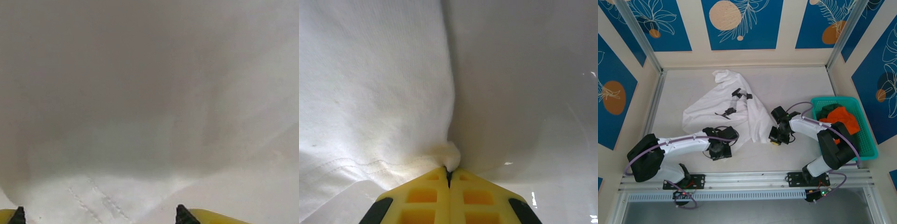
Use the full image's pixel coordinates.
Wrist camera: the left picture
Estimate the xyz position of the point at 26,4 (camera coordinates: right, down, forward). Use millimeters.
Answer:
(-26, -23, 80)

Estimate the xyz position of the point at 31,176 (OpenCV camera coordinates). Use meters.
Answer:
(-0.032, 0.018, 0.104)

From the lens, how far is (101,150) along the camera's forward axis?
4.10 inches

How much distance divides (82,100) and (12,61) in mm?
20

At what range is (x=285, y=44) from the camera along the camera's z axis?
0.10 metres

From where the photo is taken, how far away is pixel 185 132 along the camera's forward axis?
0.349 ft

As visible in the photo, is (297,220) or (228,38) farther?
(297,220)

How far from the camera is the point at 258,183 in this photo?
0.399 ft

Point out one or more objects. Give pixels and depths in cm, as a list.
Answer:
- cloth (102, 43): 8.8 cm

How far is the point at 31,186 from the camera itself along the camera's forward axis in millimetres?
106

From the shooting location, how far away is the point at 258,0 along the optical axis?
3.57 inches

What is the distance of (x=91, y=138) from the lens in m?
0.10

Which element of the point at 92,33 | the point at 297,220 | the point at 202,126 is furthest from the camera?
the point at 297,220

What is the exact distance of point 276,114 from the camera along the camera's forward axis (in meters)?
0.11

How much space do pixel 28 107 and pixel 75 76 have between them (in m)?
0.01

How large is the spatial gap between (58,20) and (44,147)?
0.116 ft

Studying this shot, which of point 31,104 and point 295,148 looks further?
point 295,148
